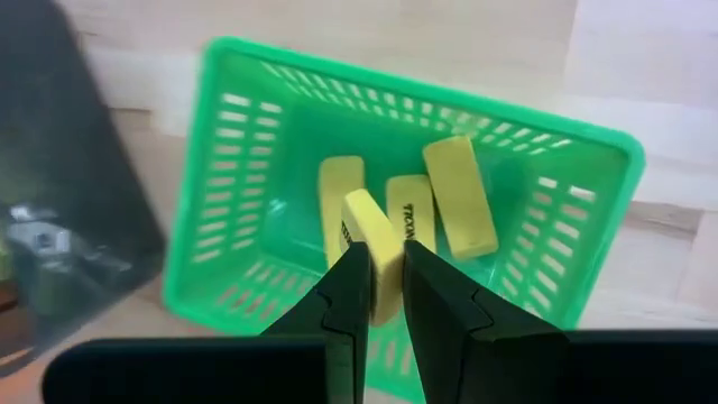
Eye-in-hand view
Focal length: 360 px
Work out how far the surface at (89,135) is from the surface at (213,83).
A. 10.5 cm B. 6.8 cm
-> A
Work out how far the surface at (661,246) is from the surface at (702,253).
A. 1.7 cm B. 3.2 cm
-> A
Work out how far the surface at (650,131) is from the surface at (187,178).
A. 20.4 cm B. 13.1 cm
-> A
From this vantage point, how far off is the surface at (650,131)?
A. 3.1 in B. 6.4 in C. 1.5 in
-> B
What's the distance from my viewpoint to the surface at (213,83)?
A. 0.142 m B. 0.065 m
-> A
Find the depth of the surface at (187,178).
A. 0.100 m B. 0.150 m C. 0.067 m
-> B
